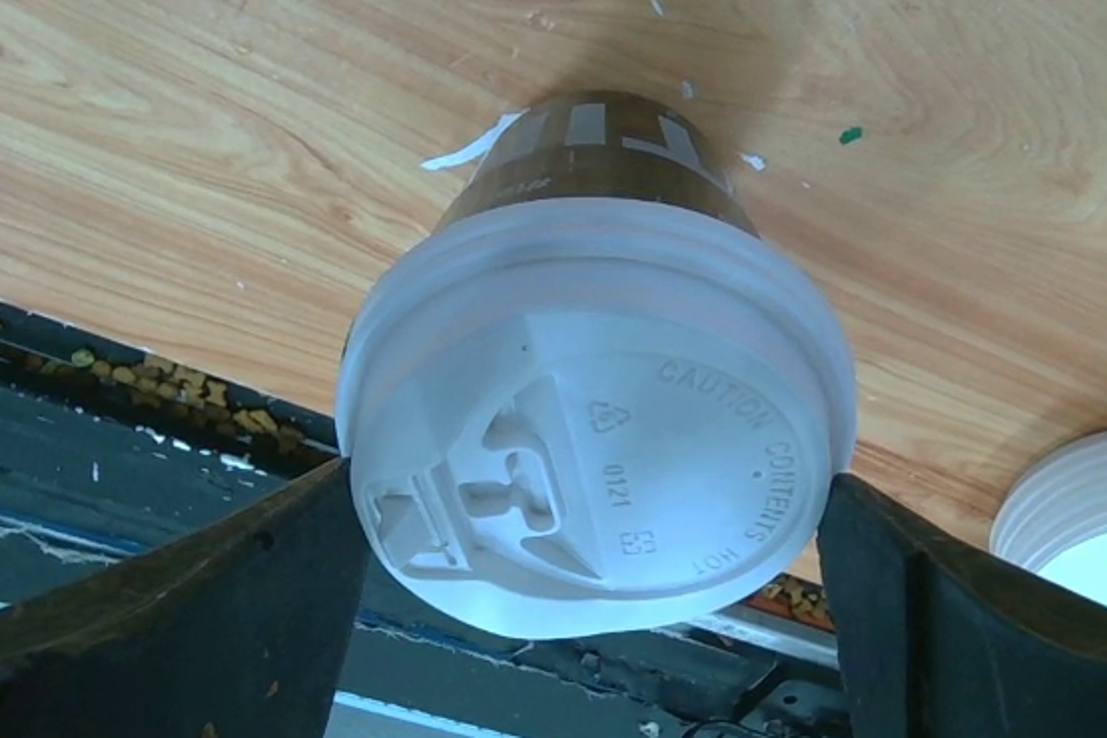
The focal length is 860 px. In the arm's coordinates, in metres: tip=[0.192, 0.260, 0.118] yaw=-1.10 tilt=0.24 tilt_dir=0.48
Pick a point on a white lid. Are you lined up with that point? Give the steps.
White lid: pixel (595, 407)
Where the gripper would land: (591, 477)
Error right in the image ≈ 0.002 m
Error up in the image ≈ 0.027 m
Image right, in the arm's axes = (cos(yaw), sin(yaw)) = (cos(-1.10), sin(-1.10)) = (0.454, -0.891)
Image up, in the arm's axes = (-sin(yaw), cos(yaw)) = (0.891, 0.454)
Move = error right × image right + error up × image up = 0.002 × (0.454, -0.891) + 0.027 × (0.891, 0.454) = (0.025, 0.010) m
New position = tip + move = (0.192, 0.260) + (0.025, 0.010) = (0.217, 0.270) m
Length of the move = √(0.025² + 0.010²) = 0.027 m
Lined up (within 0.02 m)? 0.027 ≥ 0.02, so no
